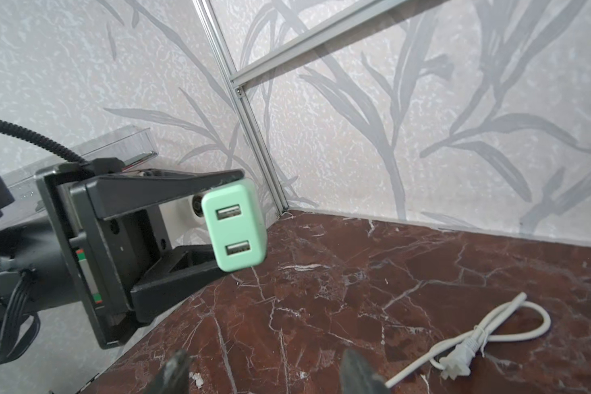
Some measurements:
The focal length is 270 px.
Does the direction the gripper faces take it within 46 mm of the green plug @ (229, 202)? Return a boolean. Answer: True
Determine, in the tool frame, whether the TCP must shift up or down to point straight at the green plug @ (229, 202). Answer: Up
